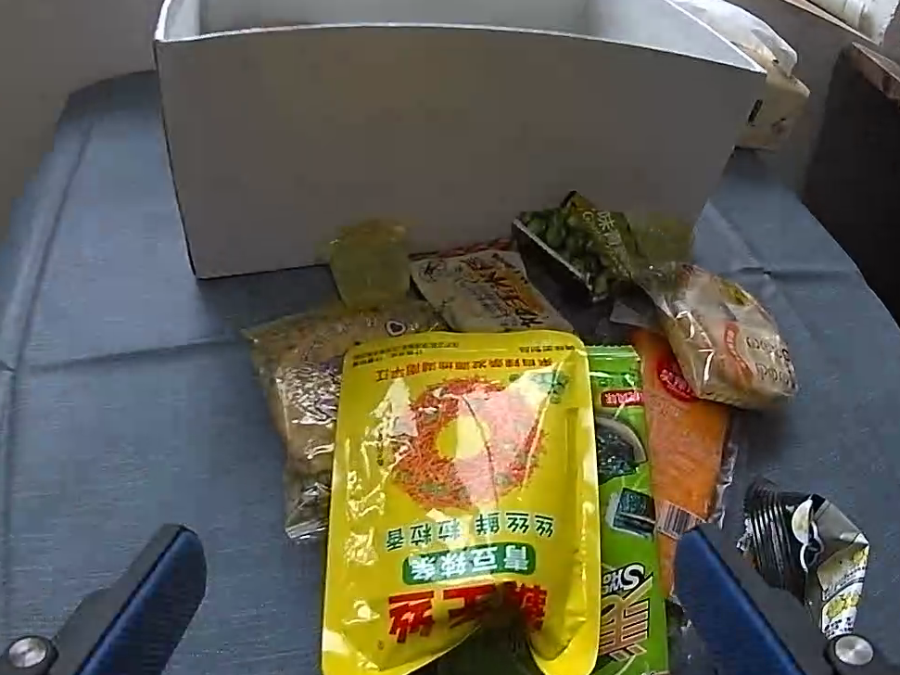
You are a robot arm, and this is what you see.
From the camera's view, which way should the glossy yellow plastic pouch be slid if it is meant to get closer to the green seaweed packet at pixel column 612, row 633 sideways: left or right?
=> Right.
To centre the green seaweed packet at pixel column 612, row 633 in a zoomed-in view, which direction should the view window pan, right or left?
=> Right.
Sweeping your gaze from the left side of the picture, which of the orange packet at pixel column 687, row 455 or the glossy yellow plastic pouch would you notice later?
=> The orange packet.
